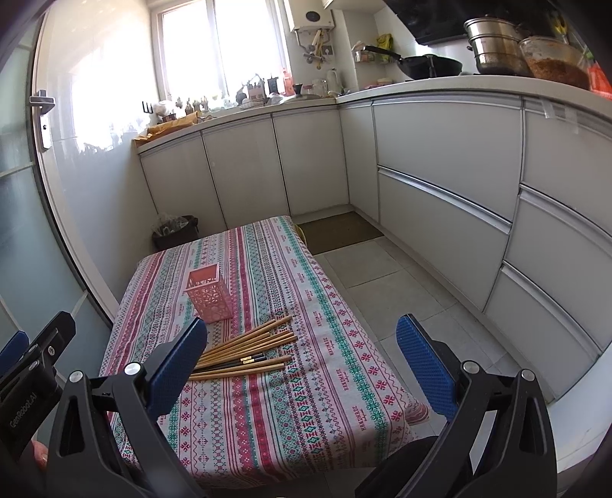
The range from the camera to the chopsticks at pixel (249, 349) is 16.0 in.
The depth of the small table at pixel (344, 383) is 12.6 in.
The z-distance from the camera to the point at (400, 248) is 45.5 in.
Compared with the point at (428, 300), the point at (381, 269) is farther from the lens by 8.6 in.
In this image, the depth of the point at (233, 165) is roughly 49.7 in.
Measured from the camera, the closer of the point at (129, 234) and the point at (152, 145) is the point at (129, 234).
